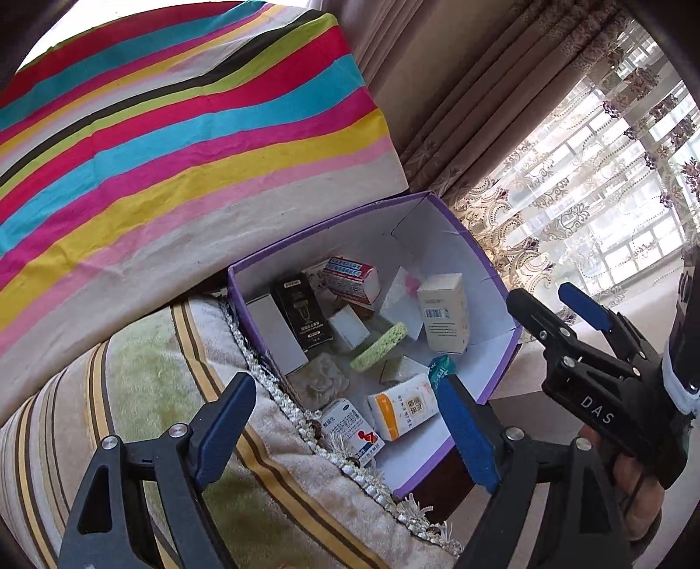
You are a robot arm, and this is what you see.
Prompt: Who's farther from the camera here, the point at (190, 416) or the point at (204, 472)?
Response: The point at (190, 416).

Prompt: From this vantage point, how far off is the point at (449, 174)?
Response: Around 83.4 centimeters.

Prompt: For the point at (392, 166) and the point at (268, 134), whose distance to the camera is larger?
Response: The point at (392, 166).

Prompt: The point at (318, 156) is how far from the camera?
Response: Around 29.6 centimeters.

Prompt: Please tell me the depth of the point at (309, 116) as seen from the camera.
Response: Around 31.7 centimeters.

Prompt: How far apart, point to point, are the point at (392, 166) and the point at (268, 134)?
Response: Around 17.0 centimeters.

